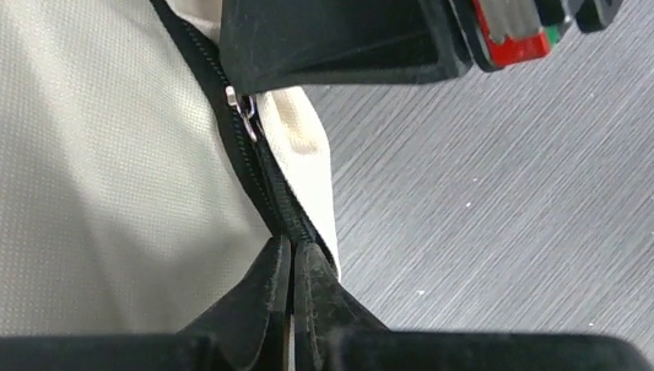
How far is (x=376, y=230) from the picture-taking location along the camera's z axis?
0.760 ft

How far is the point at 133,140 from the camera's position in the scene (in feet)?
0.652

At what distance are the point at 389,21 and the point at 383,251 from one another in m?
0.142

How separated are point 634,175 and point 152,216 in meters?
0.232

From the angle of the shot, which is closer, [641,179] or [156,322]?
[156,322]

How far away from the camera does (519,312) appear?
26.4 centimetres

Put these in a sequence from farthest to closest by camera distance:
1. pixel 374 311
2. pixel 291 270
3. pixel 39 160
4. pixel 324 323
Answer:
pixel 374 311 → pixel 39 160 → pixel 291 270 → pixel 324 323

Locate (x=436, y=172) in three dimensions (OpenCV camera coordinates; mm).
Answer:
(48, -6, 236)

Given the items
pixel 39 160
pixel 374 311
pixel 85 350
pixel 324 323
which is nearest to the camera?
pixel 85 350

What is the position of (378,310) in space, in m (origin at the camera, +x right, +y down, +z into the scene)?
(0.023, 0.056, 0.240)

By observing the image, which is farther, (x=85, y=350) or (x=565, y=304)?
(x=565, y=304)

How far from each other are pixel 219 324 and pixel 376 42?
65mm

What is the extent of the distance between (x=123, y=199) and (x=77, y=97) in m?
0.042

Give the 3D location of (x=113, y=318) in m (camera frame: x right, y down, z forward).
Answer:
(-0.085, 0.053, 0.206)

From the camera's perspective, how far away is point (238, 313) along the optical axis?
0.090 metres

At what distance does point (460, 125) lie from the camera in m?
0.235

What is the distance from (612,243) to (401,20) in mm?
222

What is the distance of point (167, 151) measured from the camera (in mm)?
202

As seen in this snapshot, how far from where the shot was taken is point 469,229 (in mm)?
246

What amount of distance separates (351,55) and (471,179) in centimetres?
14.0

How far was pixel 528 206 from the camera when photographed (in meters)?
0.254

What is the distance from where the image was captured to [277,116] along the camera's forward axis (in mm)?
194

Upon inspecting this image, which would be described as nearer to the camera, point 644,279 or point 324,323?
point 324,323
